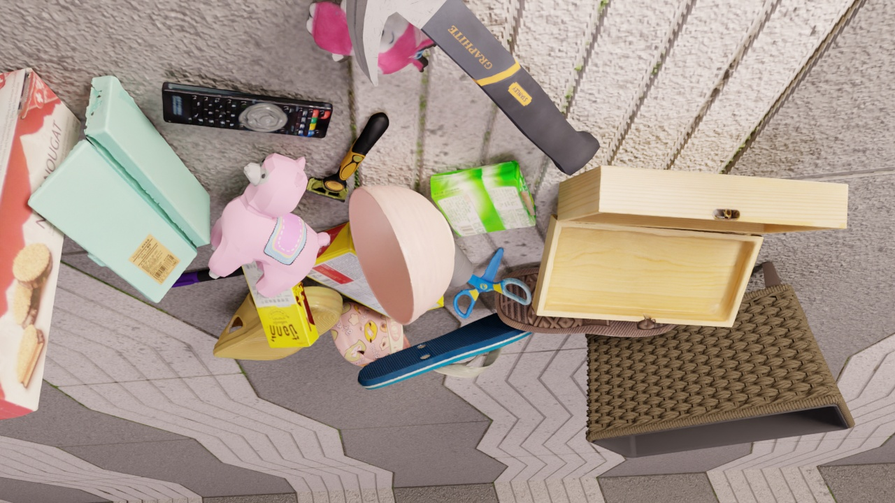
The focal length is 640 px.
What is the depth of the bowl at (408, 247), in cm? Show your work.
Edges: (403, 187), (403, 325)
Physical size across the line of sight ≈ 14.7 cm
Apparent size = 325 − 187 = 138 px
Depth = focal length × physical size ÷ apparent size = 640 × 14.7 ÷ 138 = 68.2 cm
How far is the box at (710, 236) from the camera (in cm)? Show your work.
Edges: (556, 204), (847, 224)
Physical size across the line of sight ≈ 31.6 cm
Apparent size = √((847 − 556)² + (224 − 204)²) = 292 px
Depth = focal length × physical size ÷ apparent size = 640 × 31.6 ÷ 292 = 69.3 cm
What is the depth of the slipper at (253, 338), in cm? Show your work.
Edges: (222, 333), (340, 315)
Physical size across the line of sight ≈ 16.8 cm
Apparent size = √((340 − 222)² + (333 − 315)²) = 119 px
Depth = focal length × physical size ÷ apparent size = 640 × 16.8 ÷ 119 = 90.4 cm
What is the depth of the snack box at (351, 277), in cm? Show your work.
Edges: (346, 223), (388, 316)
Physical size across the line of sight ≈ 13.3 cm
Apparent size = √((388 − 346)² + (316 − 223)²) = 102 px
Depth = focal length × physical size ÷ apparent size = 640 × 13.3 ÷ 102 = 83.5 cm
